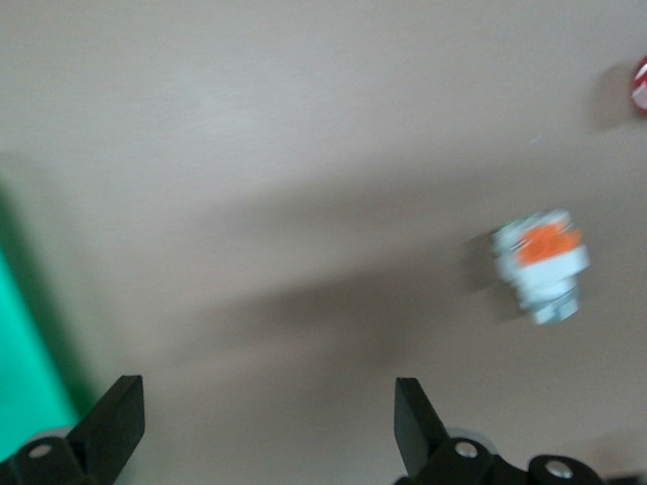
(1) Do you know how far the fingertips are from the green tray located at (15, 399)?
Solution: That's about 23.8 centimetres.
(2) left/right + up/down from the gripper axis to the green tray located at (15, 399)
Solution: It's 18.8 centimetres to the left and 7.2 centimetres down.
